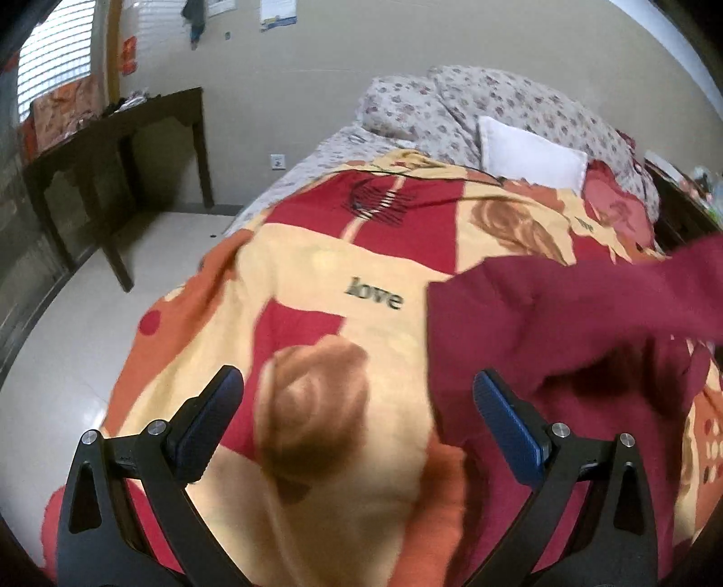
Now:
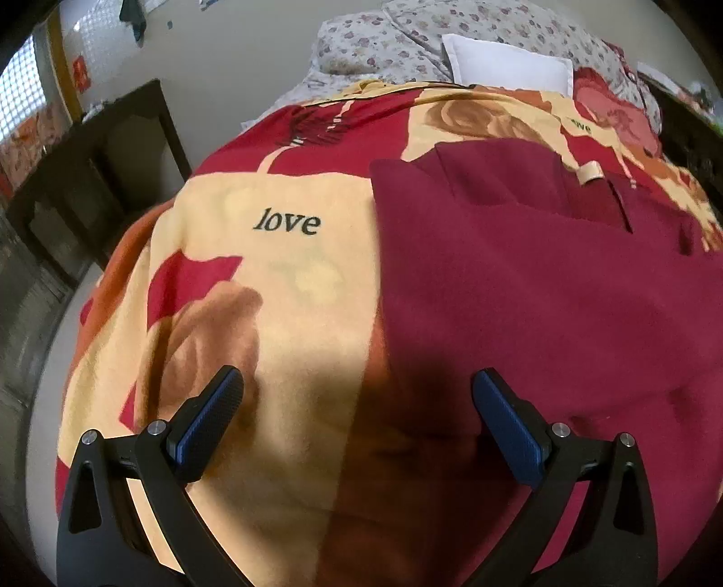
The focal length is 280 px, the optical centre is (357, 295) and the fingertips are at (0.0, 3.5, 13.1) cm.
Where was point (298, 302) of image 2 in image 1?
[395, 361]
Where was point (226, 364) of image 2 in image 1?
[342, 400]
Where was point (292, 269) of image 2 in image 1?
[385, 334]
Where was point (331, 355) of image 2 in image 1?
[419, 398]
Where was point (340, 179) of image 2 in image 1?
[415, 267]
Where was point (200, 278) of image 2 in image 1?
[302, 326]
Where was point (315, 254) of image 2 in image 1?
[402, 326]
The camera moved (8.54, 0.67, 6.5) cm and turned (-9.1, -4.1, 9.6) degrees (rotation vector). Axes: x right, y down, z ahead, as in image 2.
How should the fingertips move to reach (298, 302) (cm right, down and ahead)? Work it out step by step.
Same point in image 1: (395, 361)
Lens distortion: small
Corrected for the turn = (395, 361) rotated by (9.1, 4.1, -9.6) degrees = (421, 307)
Parallax in x = 421 - 298 = 123 px
Pixels from centre = 421 - 357 = 64 px
Depth = (focal length * move right - pixels from centre * move ahead) / parallax = (280 * 8.54 - 64 * 6.5) / 123 = (2391.2 - 416) / 123 = 1975.2 / 123 = 16.1 cm
Right of the camera = (x - centre x) * depth / focal length = (298 - 357) * 16.1 / 280 = -3.4 cm
Down from the camera = (y - centre y) * depth / focal length = (302 - 295) * 16.1 / 280 = 0.4 cm
Offset = (right, down, depth) - fingertips = (-3.4, 0.4, 16.1) - (0.0, 3.5, 13.1) = (-3.4, -3.1, 3.0) cm
Between the fingers? no
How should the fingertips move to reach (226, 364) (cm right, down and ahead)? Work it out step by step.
Same point in image 1: (342, 400)
Lens distortion: too large to triangulate
Estimated depth ≈ 13.7 cm
Right of the camera ≈ -7.1 cm
Down from the camera ≈ 3.7 cm
Offset = (right, down, depth) - fingertips = (-7.1, 3.7, 13.7) - (0.0, 3.5, 13.1) = (-7.1, 0.2, 0.6) cm
Between the fingers? no
